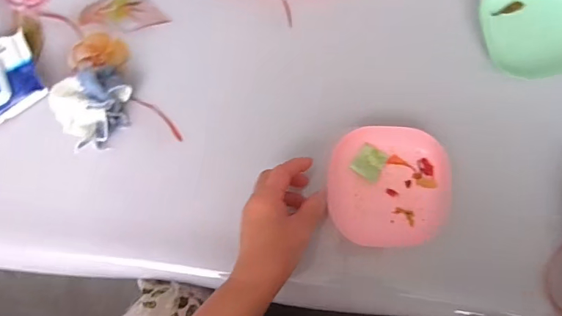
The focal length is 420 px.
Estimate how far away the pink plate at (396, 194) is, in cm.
45.4
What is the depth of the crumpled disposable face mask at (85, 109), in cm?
46.3
